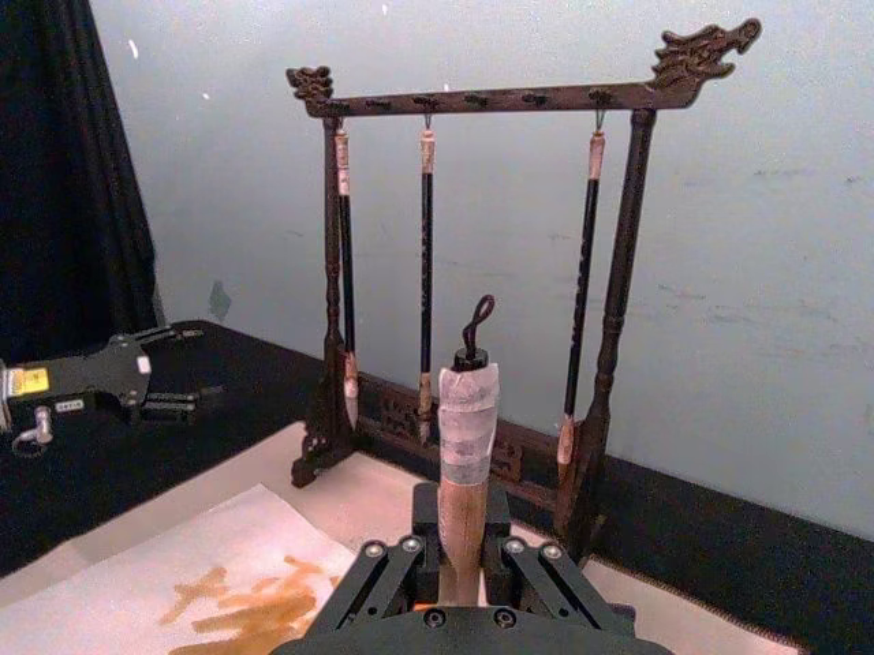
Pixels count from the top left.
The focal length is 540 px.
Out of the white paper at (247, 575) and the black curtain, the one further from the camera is the black curtain.
